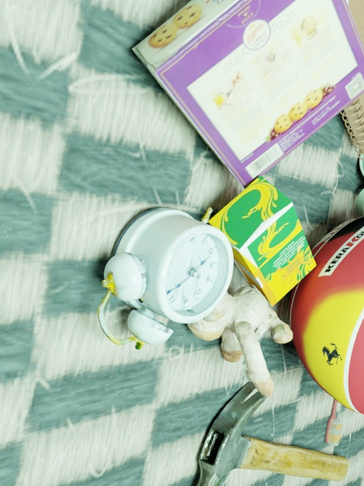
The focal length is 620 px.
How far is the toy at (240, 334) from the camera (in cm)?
53.1
